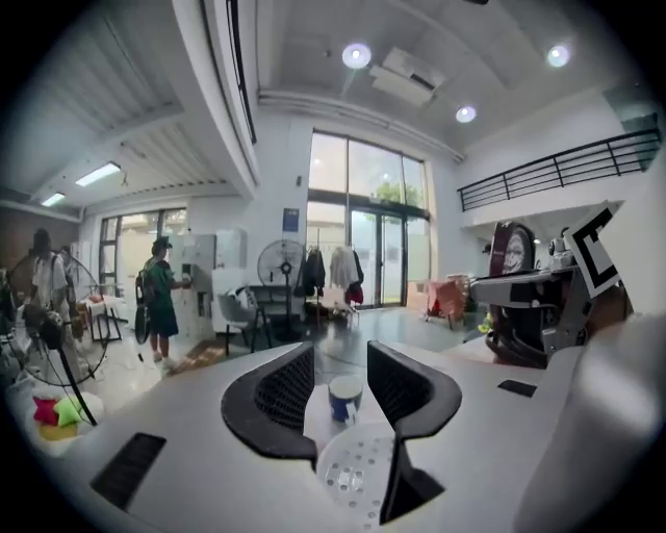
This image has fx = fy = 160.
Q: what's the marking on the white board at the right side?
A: a thick black angular outline
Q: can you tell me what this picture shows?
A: a wide fisheye view of a bright, high-ceilinged room with tall windows, a clothes rack, a standing fan and a person in green by some grey cabinets, with black gripper jaws in front.
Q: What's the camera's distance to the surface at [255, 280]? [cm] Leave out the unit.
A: 264
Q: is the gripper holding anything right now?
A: it doesn't look like it's gripping anything, though there's a cup just beyond the open jaws.
